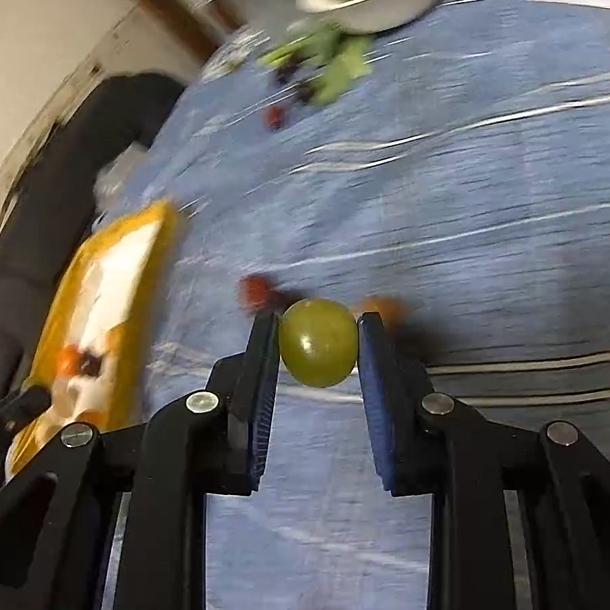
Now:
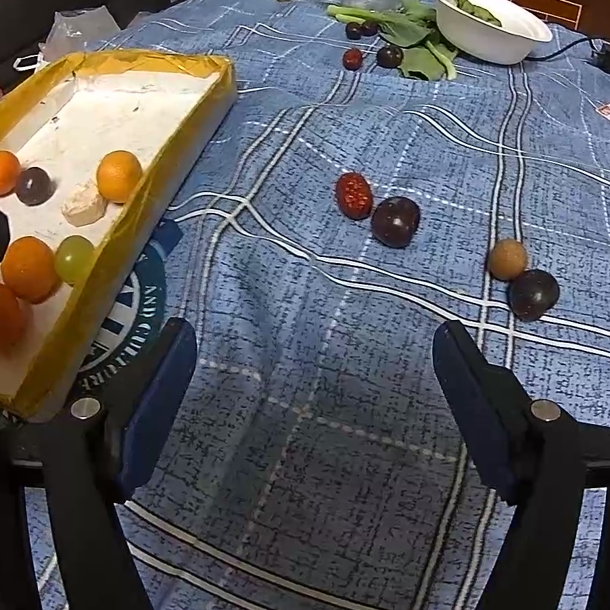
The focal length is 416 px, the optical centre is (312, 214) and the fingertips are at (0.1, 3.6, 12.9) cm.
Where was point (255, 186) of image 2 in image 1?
[183, 326]
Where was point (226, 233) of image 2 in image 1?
[162, 379]
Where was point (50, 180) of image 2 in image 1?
[98, 356]
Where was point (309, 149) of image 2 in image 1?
[218, 266]
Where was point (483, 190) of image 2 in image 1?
[378, 220]
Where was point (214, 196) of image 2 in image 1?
[158, 349]
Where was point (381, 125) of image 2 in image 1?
[271, 205]
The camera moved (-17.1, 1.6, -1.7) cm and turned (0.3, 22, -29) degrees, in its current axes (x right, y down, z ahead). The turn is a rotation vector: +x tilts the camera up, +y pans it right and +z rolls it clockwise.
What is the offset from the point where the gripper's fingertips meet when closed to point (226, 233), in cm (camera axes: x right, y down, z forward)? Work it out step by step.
In image 1: (162, 379)
Lens distortion: too large to triangulate
Depth by eye ≈ 19.3 cm
Right of the camera = (x − centre x) × depth ÷ focal length = (226 − 312) × 19.3 ÷ 416 = -4.0 cm
Down from the camera = (y − centre y) × depth ÷ focal length = (233 − 214) × 19.3 ÷ 416 = 0.9 cm
Offset = (right, down, depth) − fingertips = (-4.0, 0.9, 19.3) − (0.1, 3.6, 12.9) = (-4.1, -2.7, 6.4) cm
Between the fingers? no
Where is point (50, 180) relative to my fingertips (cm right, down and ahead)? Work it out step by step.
In image 1: (98, 356)
Lens distortion: too large to triangulate
Depth by eye ≈ 25.4 cm
Right of the camera ≈ -18.7 cm
Down from the camera ≈ -2.4 cm
Offset = (right, down, depth) − fingertips = (-18.7, -2.4, 25.4) − (0.1, 3.6, 12.9) = (-18.8, -6.0, 12.5) cm
Between the fingers? no
